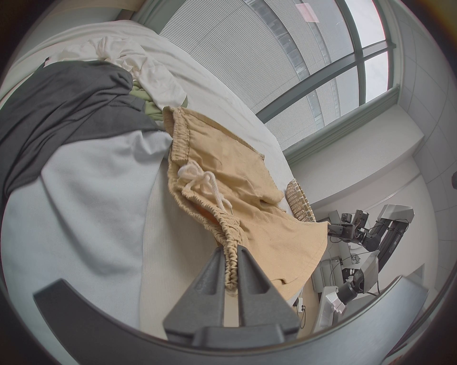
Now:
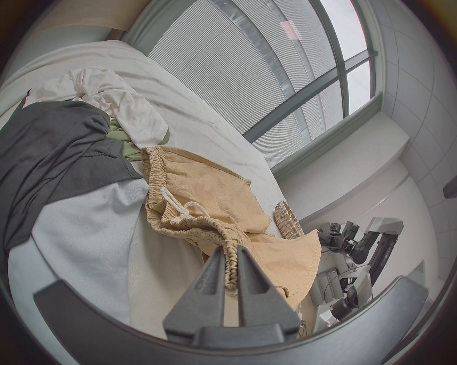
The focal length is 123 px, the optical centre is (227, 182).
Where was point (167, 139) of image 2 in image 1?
[185, 105]
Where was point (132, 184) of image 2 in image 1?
[156, 135]
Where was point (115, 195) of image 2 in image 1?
[138, 142]
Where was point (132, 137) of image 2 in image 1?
[154, 98]
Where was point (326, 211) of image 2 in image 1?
[335, 199]
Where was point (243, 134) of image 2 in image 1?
[256, 114]
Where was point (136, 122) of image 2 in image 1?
[157, 85]
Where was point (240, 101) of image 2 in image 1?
[253, 80]
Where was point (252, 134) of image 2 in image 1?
[264, 115]
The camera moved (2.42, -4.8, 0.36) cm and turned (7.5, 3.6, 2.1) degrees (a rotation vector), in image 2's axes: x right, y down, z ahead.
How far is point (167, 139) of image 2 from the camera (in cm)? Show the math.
Same point in image 1: (185, 105)
Lens distortion: too large to triangulate
Depth by eye ≈ 30.4 cm
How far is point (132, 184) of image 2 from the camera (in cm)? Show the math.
Same point in image 1: (156, 135)
Lens distortion: too large to triangulate
Depth by eye ≈ 15.5 cm
